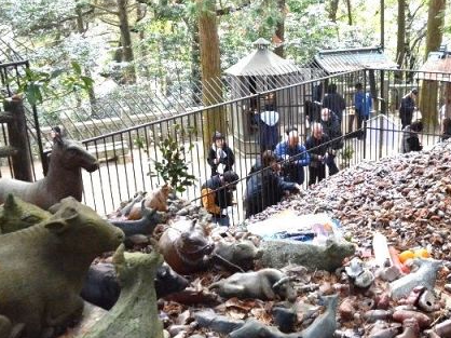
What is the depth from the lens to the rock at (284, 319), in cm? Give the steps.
Edge pixels: (284, 307), (284, 332)
Physical size parallel to the image plane ≈ 10.5 cm
Apparent size = 332 - 307 = 25 px
Focal length ≈ 540 px
Depth = focal length · physical size / apparent size = 540 · 10.5 / 25 = 226.8 cm
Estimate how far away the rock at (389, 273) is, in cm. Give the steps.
Edge pixels: (376, 276), (401, 272)
Physical size parallel to the image plane ≈ 14.9 cm
Apparent size = √((401 - 376)² + (276 - 272)²) = 25 px
Depth = focal length · physical size / apparent size = 540 · 14.9 / 25 = 321.8 cm
